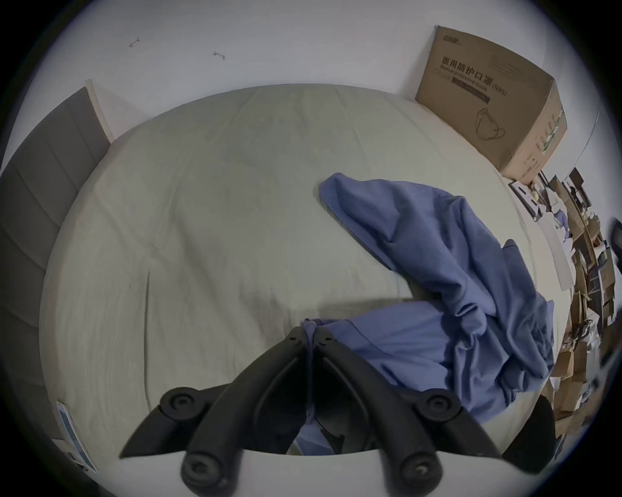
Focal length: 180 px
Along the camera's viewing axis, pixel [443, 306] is 6 inches out.
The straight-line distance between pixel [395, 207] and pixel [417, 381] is 7 inches.
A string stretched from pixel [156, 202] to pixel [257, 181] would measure 6 inches.
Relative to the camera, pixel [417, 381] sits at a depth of 4 inches.
